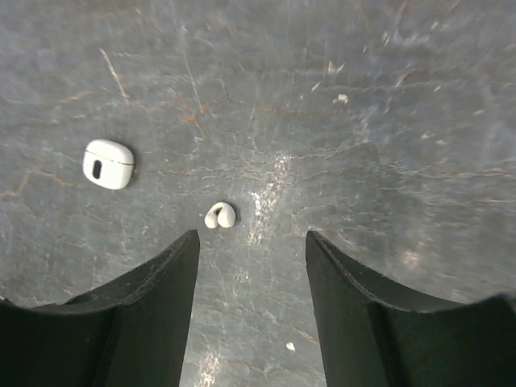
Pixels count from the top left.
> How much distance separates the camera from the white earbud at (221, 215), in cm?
26.5cm
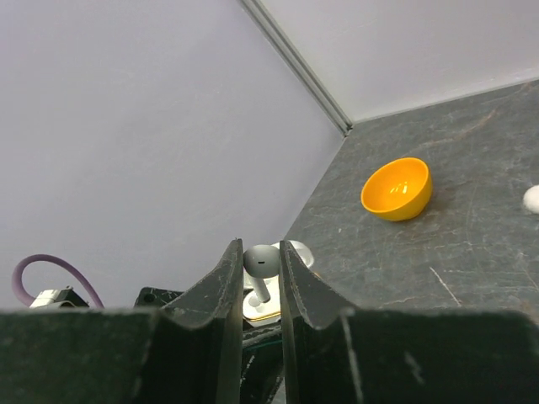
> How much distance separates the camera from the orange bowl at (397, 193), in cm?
54.0cm
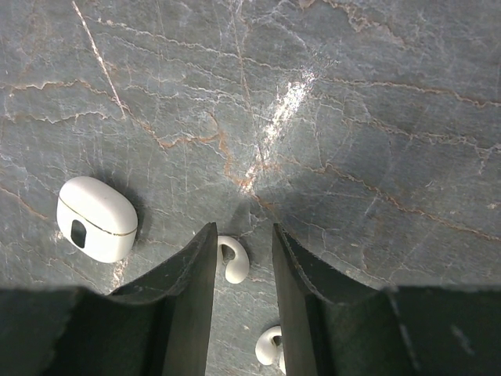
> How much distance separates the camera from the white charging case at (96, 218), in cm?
17.0cm
